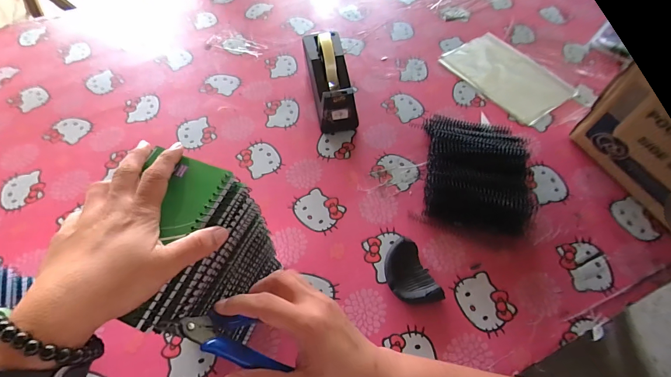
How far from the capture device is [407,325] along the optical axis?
0.469 meters

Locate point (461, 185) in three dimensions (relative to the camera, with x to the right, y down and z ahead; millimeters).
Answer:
(210, -5, 540)

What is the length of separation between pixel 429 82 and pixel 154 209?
2.117 feet

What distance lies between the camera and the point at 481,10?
0.875m

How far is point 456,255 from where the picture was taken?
1.705 ft

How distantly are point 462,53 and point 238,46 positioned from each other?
1.810 feet

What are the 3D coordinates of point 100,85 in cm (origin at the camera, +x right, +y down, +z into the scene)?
(-53.1, -23.3, 73.6)

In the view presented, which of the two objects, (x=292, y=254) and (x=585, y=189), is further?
(x=585, y=189)

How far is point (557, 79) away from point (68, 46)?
1.170m

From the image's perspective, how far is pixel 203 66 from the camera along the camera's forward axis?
0.771 m

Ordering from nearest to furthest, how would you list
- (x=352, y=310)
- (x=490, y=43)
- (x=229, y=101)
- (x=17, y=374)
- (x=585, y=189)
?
(x=17, y=374) → (x=352, y=310) → (x=585, y=189) → (x=229, y=101) → (x=490, y=43)

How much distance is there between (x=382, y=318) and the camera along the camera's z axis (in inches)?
18.73

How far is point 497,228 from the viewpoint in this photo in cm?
52.4

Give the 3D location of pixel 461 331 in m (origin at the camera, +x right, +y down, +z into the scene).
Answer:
(0.181, 0.204, 0.466)

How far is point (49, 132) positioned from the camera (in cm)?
66.2

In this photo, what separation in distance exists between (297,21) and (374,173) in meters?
0.514

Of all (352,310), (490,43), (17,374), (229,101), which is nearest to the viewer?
(17,374)

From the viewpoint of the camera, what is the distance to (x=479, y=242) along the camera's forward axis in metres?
0.523

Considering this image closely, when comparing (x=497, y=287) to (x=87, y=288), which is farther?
(x=497, y=287)

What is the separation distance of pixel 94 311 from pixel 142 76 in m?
0.722

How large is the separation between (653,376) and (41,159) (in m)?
1.974

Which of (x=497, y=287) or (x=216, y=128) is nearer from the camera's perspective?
(x=497, y=287)

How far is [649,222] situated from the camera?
51.9 centimetres
